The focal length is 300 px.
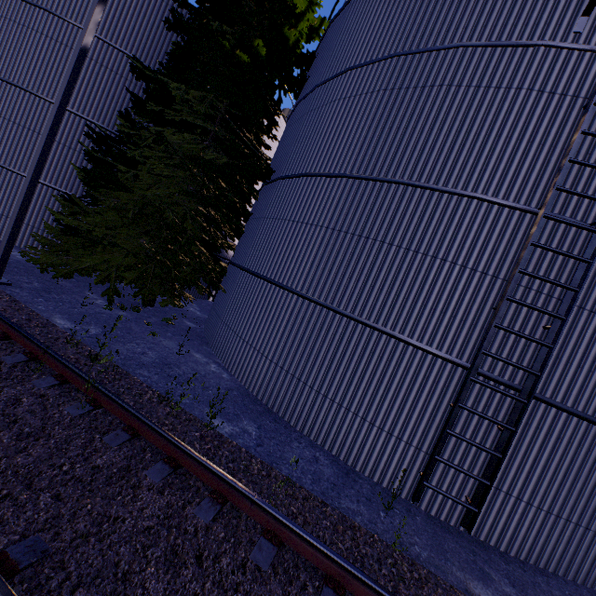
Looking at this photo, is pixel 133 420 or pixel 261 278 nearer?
pixel 133 420

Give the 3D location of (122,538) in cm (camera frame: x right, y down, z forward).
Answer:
(-163, 224, 277)

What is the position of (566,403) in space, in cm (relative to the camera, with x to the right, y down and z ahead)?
(474, 186, 525)

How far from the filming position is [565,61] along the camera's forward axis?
18.2 feet

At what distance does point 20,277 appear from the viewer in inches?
349

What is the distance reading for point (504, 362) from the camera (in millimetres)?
5129

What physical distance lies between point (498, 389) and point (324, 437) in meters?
3.43

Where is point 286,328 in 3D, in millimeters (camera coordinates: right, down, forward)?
(-287, 747, 7352)

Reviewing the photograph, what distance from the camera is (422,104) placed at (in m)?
6.54

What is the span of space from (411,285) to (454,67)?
475 centimetres

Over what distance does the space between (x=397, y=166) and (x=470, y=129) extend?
149 centimetres

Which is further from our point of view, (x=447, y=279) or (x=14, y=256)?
(x=14, y=256)

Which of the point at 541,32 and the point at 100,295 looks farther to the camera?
the point at 100,295

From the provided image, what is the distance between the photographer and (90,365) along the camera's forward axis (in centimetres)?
545

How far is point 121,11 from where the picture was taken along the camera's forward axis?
471 inches

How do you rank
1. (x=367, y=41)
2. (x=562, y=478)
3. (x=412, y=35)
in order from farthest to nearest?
(x=367, y=41) > (x=412, y=35) > (x=562, y=478)

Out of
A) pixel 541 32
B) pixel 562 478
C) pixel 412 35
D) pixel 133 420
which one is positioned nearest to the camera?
pixel 133 420

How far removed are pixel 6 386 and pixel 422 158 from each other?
8.13 meters

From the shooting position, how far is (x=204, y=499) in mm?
3525

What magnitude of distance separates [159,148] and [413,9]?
817 cm

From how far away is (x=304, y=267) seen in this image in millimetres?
7441

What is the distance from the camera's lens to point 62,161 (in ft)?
39.9

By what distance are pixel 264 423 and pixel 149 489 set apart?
122 inches
